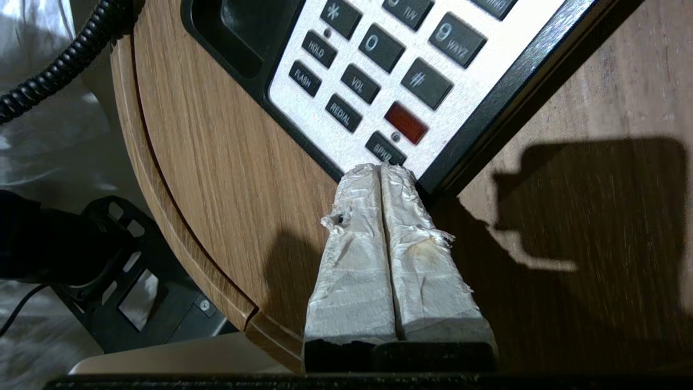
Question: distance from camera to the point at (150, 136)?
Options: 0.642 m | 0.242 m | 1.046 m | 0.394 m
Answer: 0.242 m

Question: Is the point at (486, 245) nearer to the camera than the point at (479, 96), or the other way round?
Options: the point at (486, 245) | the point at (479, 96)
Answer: the point at (479, 96)

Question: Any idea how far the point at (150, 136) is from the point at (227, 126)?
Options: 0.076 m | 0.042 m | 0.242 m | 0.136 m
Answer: 0.076 m

